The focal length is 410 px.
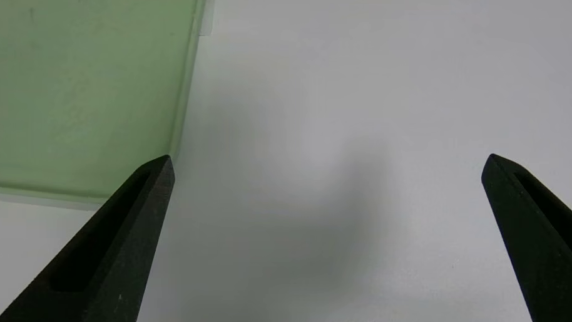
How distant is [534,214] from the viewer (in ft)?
0.287

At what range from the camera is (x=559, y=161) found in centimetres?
22.3

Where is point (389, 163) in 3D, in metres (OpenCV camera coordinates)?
(0.058, 0.002, 0.226)

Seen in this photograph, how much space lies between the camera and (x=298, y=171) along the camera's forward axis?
8.93 inches

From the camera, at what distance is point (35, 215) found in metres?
0.225

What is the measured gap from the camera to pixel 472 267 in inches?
8.24

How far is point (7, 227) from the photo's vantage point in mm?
223

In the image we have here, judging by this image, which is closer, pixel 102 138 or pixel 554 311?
pixel 554 311

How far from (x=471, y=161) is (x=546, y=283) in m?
0.154

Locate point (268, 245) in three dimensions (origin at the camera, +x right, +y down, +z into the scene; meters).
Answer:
(-0.010, 0.046, 0.216)

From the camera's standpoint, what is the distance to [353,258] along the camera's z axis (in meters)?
0.213

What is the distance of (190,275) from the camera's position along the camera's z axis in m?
0.213

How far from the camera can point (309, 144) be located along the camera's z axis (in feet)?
0.758

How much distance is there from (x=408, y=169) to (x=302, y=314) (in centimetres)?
9.8

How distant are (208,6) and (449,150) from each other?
169 mm

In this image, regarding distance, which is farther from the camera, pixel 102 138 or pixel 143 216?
pixel 102 138

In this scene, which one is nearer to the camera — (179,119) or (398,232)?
(398,232)

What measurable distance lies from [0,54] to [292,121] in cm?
18.3

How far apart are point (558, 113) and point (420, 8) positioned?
10.1 centimetres

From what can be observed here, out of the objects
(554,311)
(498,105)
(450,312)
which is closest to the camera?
(554,311)

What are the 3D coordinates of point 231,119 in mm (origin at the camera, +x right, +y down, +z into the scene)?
(-31, -23, 237)

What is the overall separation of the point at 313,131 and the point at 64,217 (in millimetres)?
147

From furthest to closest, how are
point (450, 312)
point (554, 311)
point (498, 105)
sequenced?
point (498, 105)
point (450, 312)
point (554, 311)
